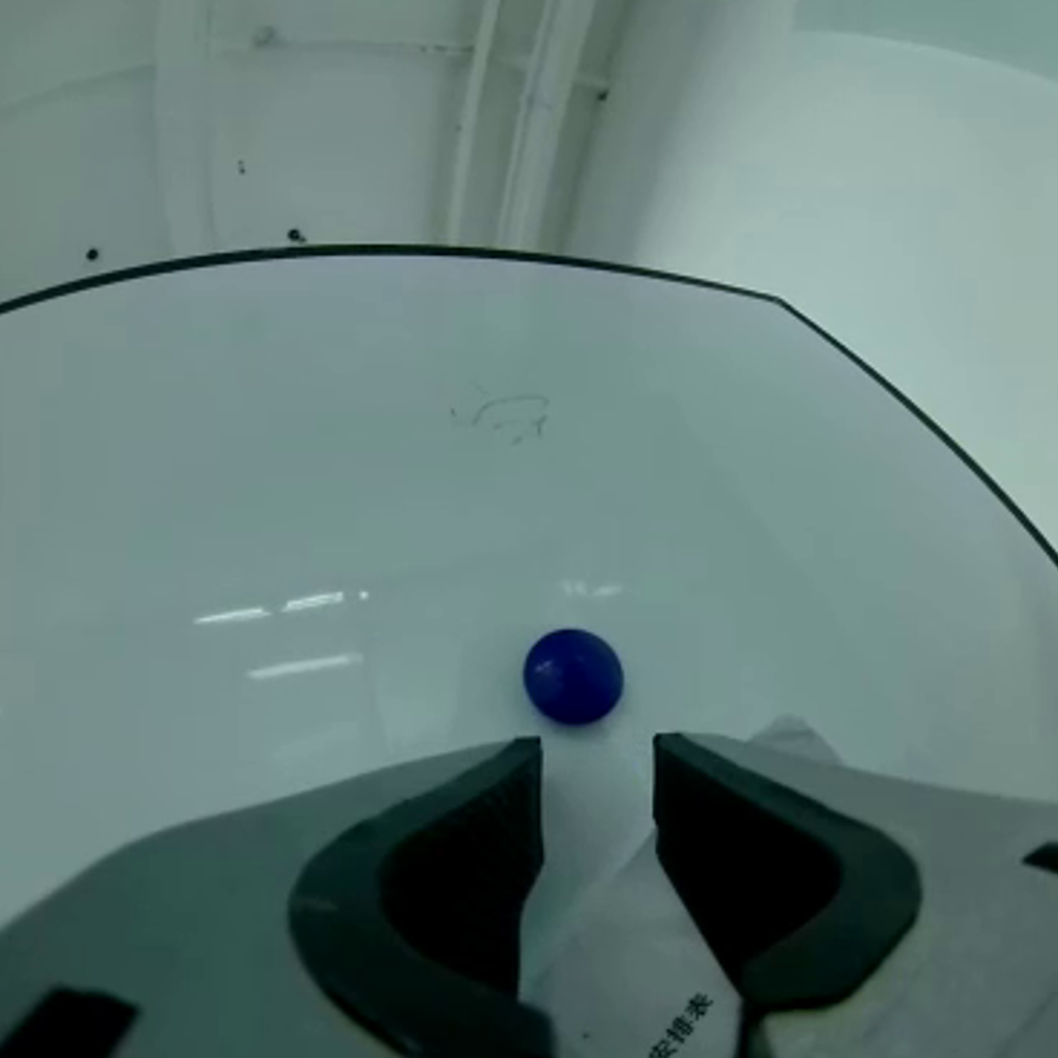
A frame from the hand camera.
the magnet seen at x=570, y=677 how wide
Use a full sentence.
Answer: In reality, the magnet seen at x=570, y=677 is 2.8 centimeters wide.
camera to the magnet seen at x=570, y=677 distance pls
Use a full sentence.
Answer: The z-distance from the camera to the magnet seen at x=570, y=677 is 12.0 centimeters.
